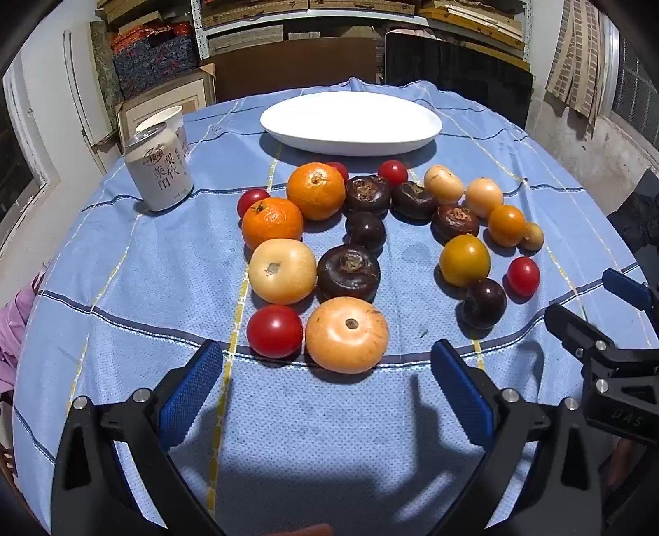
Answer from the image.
Which way the dark brown fruits moves to reach the blue checked cloth seen at <124, 268>, left or right in the image: left.
For the white plate seen at <350, 120> to end up where the oranges seen at <272, 223> is, the camera-frame move is 8 cm left, 21 cm down and 18 cm back.
The blue checked cloth seen at <124, 268>, compared to the pale tan fruit seen at <347, 334>, appears on the left side in the image.
Since the blue checked cloth seen at <124, 268> won't move, the red tomato seen at <275, 331> must go to the left in the image to meet it.
Against the red tomato seen at <275, 331>, in depth from the camera, the blue checked cloth seen at <124, 268> is farther.
Toward the dark brown fruits, the white plate seen at <350, 120> must move in the image in this vertical direction: down.
Pushing the pale tan fruit seen at <347, 334> to the blue checked cloth seen at <124, 268> moves it, in depth from the camera, farther
